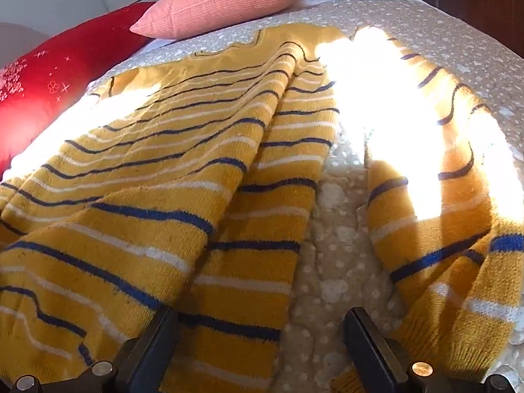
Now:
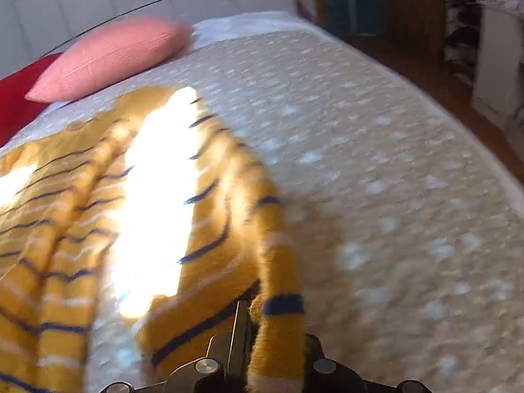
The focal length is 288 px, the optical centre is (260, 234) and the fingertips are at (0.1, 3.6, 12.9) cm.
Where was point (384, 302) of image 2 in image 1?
out of view
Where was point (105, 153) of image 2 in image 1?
[292, 67]
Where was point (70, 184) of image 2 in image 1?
[265, 88]
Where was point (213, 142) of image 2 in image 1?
[435, 77]
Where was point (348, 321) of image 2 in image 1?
out of view
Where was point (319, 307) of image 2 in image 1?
out of view
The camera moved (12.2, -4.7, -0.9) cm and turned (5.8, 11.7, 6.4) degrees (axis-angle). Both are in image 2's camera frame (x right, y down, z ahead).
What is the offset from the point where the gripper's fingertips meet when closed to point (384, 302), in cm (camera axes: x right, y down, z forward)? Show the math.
In image 1: out of view, so can't triangulate
Estimated depth ≈ 14.0 cm
Right of the camera ≈ 6.6 cm
Down from the camera ≈ 3.6 cm
Offset = (right, down, depth) − fingertips = (6.6, 3.6, 14.0) − (0.1, 3.6, 12.9) = (6.5, 0.0, 1.1) cm
Is that point where the fingertips would close? no
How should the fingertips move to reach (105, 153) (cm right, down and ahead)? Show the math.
In image 1: (292, 67)
Lens distortion: too large to triangulate
Estimated depth ≈ 25.6 cm
Right of the camera ≈ -15.9 cm
Down from the camera ≈ -8.4 cm
Offset = (right, down, depth) − fingertips = (-15.9, -8.4, 25.6) − (0.1, 3.6, 12.9) = (-16.0, -12.0, 12.7) cm
Is that point where the fingertips would close? no
